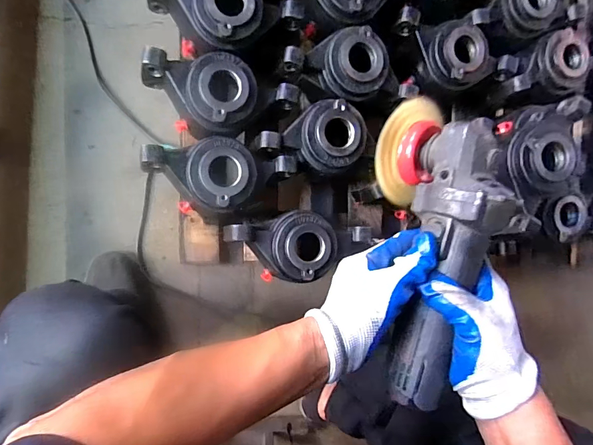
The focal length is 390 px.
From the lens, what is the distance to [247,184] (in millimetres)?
564

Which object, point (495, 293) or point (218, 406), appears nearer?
point (218, 406)

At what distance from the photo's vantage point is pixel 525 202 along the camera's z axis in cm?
64.7

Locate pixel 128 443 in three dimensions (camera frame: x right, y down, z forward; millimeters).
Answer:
(-97, 127, 197)

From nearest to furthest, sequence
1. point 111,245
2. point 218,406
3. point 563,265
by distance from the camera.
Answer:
point 218,406
point 111,245
point 563,265

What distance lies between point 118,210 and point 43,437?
55.2cm

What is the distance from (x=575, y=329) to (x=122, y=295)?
107.6 cm

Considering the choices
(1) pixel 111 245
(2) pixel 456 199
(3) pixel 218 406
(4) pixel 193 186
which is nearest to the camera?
(3) pixel 218 406

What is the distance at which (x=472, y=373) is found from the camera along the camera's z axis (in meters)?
0.357

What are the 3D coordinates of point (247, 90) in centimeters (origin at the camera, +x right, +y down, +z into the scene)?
(-7.5, -18.6, 57.3)

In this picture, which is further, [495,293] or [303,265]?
[303,265]

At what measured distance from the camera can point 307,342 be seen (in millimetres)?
306

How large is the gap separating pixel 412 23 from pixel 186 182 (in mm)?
451

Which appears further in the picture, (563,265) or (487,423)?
(563,265)

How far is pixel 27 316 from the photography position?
0.785 ft

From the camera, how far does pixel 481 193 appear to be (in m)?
0.350

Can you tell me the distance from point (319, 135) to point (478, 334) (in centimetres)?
36.7

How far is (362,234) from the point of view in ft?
2.105

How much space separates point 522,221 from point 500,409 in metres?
0.367

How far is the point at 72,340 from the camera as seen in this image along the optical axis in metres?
0.243

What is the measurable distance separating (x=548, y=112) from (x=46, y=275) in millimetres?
897

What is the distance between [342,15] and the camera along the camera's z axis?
0.658m

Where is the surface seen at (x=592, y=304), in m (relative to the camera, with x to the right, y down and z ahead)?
(0.713, 0.210, 1.051)
